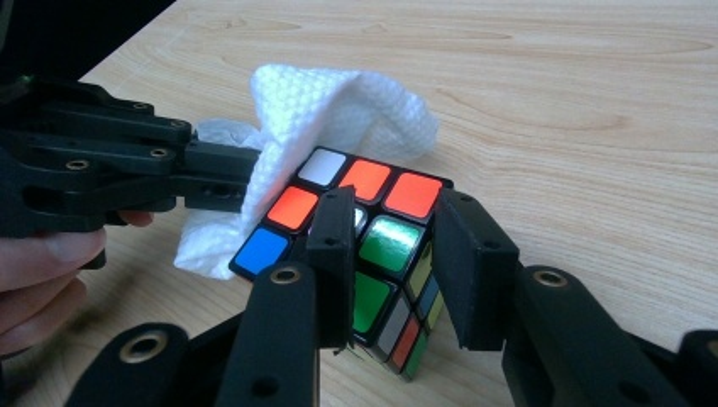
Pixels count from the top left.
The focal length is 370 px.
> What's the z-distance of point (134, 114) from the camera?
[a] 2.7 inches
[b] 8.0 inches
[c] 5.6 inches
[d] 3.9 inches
[c] 5.6 inches
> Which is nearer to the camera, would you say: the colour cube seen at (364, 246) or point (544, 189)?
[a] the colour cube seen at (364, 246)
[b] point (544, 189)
[a] the colour cube seen at (364, 246)
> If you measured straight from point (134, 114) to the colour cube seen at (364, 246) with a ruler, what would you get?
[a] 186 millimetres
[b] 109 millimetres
[b] 109 millimetres
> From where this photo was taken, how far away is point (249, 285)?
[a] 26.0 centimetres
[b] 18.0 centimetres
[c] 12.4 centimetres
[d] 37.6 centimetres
[b] 18.0 centimetres
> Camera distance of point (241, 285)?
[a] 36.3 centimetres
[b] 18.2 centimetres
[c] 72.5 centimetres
[b] 18.2 centimetres
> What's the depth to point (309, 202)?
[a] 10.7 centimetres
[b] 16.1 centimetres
[a] 10.7 centimetres
